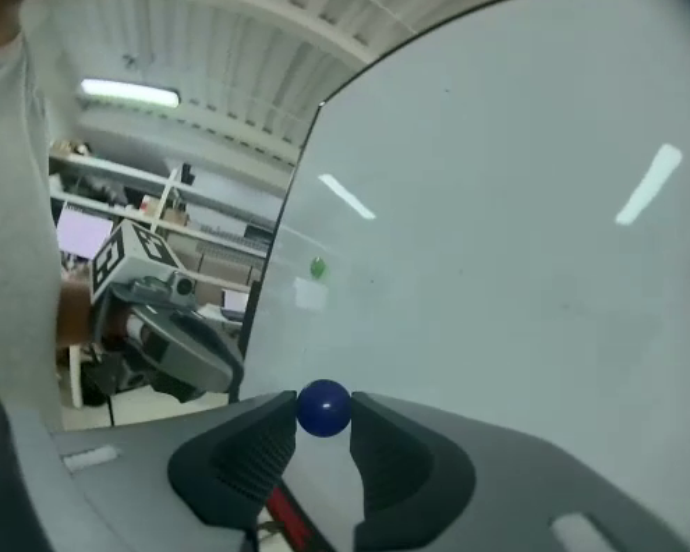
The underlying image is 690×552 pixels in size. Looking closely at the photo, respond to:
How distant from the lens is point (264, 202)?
3861 mm

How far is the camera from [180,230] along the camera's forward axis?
63.03 inches

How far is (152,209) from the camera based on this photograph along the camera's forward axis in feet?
4.846

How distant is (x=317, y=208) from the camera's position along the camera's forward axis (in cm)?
37.9

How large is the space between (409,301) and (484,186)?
127 mm

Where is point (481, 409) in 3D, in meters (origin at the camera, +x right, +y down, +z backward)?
(0.099, 0.092, -0.120)

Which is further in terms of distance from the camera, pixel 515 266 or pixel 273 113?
pixel 273 113

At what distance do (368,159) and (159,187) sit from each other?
2.337m

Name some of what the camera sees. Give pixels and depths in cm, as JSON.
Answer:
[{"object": "blue magnet", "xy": [325, 409], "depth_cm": 9.3}]

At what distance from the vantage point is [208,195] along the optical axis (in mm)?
1798

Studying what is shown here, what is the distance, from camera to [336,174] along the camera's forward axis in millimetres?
361

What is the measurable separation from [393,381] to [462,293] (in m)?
0.099

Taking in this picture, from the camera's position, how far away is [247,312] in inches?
19.31

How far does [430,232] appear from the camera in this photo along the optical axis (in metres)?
0.199

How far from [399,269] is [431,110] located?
222 millimetres

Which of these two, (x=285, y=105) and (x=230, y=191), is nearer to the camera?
(x=285, y=105)

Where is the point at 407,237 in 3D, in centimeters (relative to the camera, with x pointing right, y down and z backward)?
(6.6, -4.0, -21.7)

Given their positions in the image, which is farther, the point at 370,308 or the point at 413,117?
the point at 413,117
